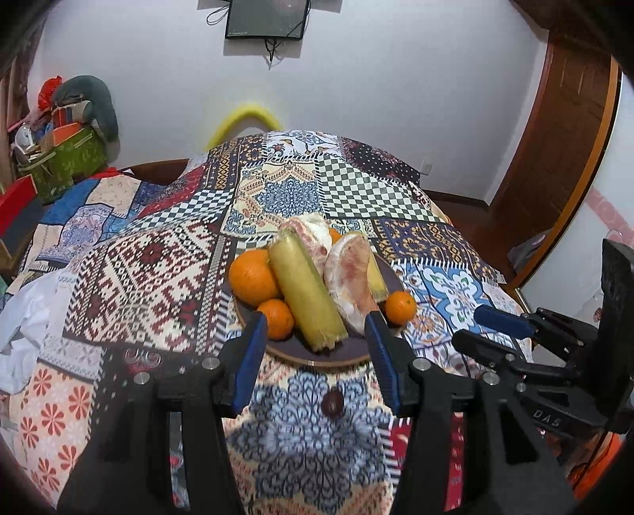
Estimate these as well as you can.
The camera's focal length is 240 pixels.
I'm wondering whether the long yellow-green fruit at (316, 313) is less wide than 0.047 m.
Yep.

How long is the long yellow-green fruit at (316, 313) at its longest point?
About 0.11 m.

depth of the plate
About 0.21 m.

What distance is the long yellow-green fruit at (316, 313) from the camera at?
About 0.20 m.

